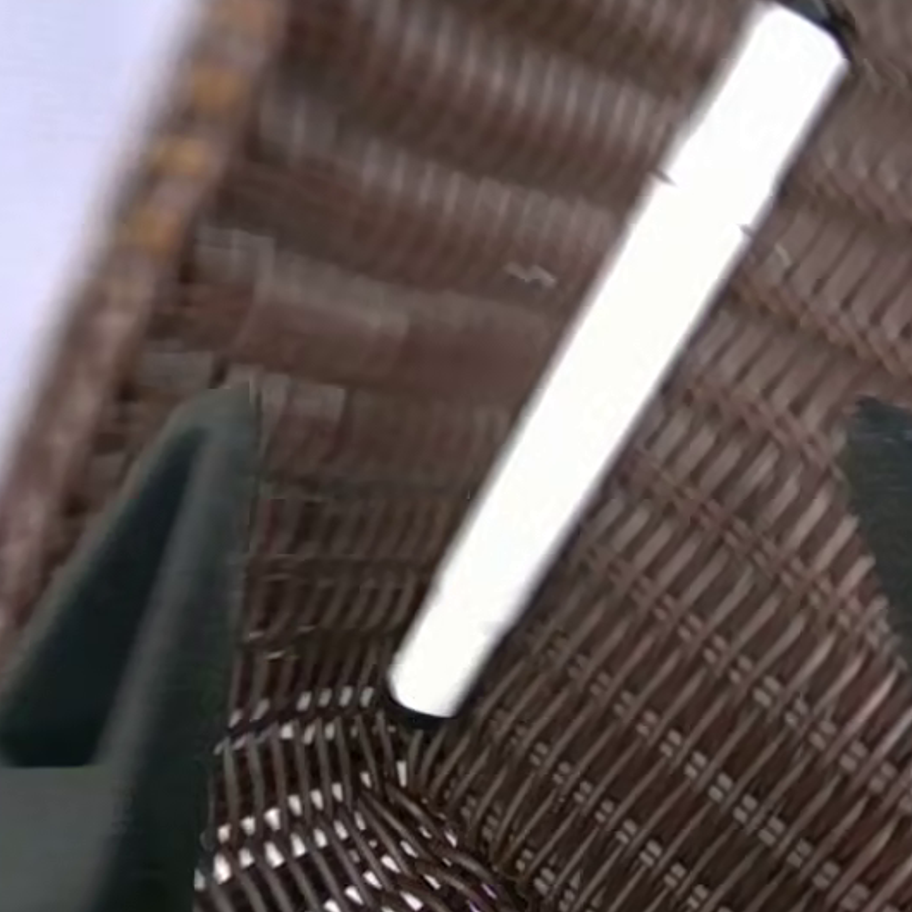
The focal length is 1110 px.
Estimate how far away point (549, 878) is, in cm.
22.0
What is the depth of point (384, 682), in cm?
23.4
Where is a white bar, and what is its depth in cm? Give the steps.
Location: (615, 351)
Edges: (570, 325), (664, 379)
Apparent size = √((664 - 570)² + (379 - 325)²) = 108 px
Actual size ≈ 2.0 cm
Depth = focal length · actual size / apparent size = 1110 · 2.0 / 108 = 20.6 cm
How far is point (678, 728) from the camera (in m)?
0.21
